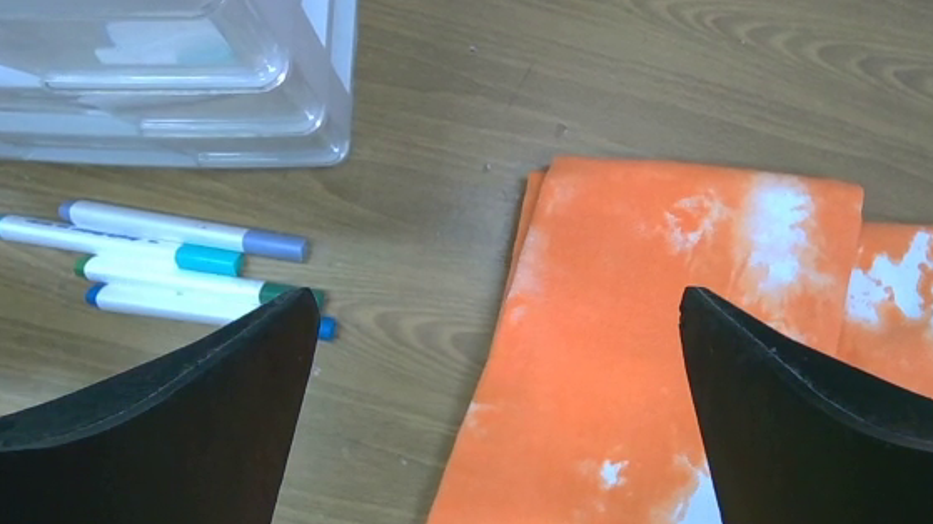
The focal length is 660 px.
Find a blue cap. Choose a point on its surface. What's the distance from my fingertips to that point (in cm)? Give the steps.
Where the fingertips would meet: at (495, 304), depth: about 14.9 cm
Blue cap: at (201, 259), depth: about 33.0 cm
Forward = object depth - fingertip depth = 33.0 - 14.9 = 18.1 cm
Right of the fingertips: about -15.6 cm
Down from the fingertips: about 0.2 cm
Straight-line distance = sqrt(forward^2 + right^2 + down^2) = sqrt(18.1^2 + (-15.6)^2 + 0.2^2) = 23.9 cm
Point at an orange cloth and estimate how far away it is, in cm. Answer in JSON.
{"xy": [574, 506], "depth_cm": 32.4}
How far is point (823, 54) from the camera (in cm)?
39.0
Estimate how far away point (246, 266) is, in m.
0.34
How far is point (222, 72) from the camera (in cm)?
20.9
